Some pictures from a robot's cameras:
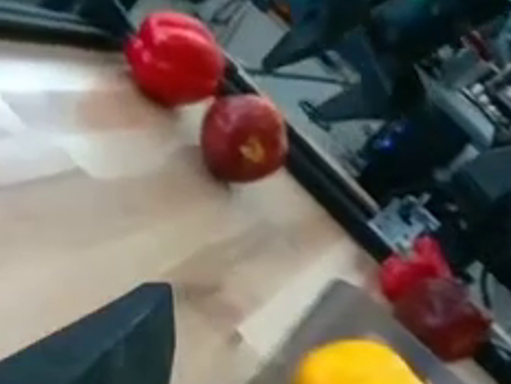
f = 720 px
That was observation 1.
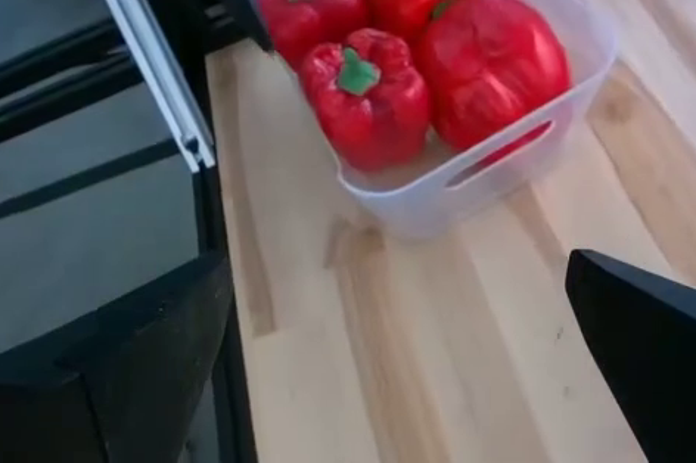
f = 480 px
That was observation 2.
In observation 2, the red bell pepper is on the right.
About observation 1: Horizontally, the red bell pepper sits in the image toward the left.
